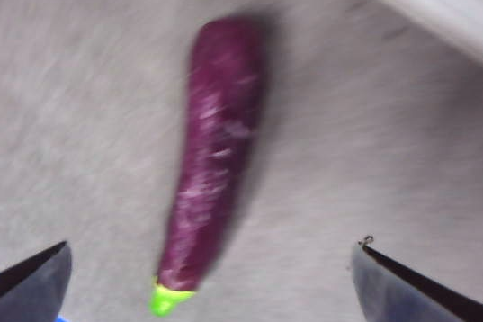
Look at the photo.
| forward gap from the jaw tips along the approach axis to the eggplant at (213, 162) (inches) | 3 |
